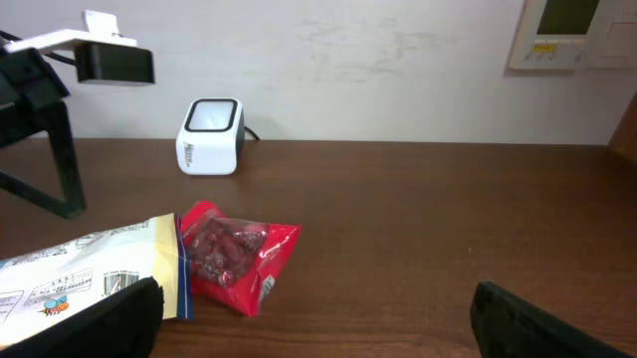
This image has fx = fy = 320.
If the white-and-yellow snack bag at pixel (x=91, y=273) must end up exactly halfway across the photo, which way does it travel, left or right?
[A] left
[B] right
[B] right
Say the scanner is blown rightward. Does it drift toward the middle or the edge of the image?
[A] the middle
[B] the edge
[A] the middle
